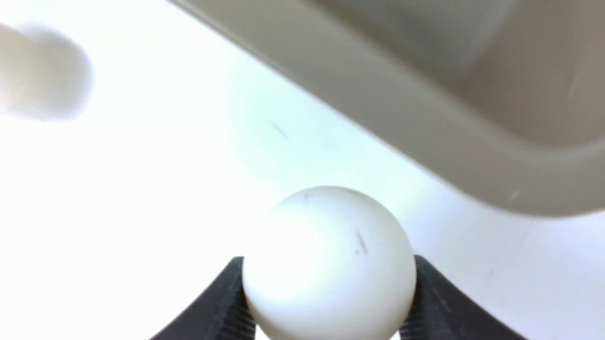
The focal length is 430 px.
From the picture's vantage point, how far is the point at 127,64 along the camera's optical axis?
0.18 metres

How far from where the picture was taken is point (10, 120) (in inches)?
7.42

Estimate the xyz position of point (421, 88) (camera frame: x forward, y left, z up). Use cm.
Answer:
(16.9, -4.3, 3.5)

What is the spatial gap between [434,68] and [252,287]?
11.8 cm

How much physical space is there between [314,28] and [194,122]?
2.49 inches

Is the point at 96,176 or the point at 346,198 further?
the point at 96,176

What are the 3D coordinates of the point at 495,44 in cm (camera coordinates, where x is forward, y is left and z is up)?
(16.5, -7.0, 5.1)

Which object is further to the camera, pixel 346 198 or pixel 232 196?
pixel 232 196

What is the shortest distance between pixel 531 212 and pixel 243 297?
13.5 centimetres

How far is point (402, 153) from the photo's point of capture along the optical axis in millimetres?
179

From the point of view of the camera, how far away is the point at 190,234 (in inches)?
7.64

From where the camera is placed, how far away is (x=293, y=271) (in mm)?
88

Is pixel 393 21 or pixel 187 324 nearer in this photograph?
pixel 187 324

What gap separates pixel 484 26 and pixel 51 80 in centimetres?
17.9

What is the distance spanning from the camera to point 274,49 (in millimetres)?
172

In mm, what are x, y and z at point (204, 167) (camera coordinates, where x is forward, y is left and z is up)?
(187, 47, 4)

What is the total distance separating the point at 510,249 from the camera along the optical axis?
0.18 metres

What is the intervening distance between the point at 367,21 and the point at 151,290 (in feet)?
0.50

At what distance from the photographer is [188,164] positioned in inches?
7.35

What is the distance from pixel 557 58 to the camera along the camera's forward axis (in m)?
0.16

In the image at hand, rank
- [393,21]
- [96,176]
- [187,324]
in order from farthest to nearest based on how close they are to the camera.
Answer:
[96,176], [393,21], [187,324]

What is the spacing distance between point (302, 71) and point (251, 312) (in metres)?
0.11

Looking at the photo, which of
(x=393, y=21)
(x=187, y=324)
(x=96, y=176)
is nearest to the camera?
(x=187, y=324)
